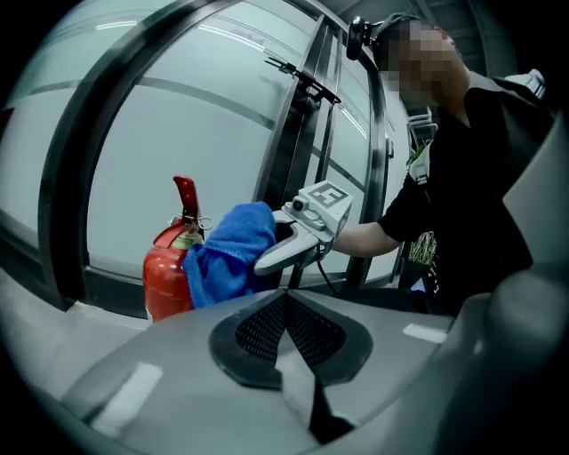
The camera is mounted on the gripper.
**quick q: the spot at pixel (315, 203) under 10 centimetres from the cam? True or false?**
false

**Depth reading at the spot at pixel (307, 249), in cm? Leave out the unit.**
19.0

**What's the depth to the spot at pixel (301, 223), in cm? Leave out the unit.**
21.6

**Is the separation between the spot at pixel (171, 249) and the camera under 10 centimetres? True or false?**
false

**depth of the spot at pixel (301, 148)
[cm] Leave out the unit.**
54.4

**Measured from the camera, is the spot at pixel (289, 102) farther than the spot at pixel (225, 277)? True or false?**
true

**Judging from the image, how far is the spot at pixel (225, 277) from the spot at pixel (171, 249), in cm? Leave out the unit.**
9.8

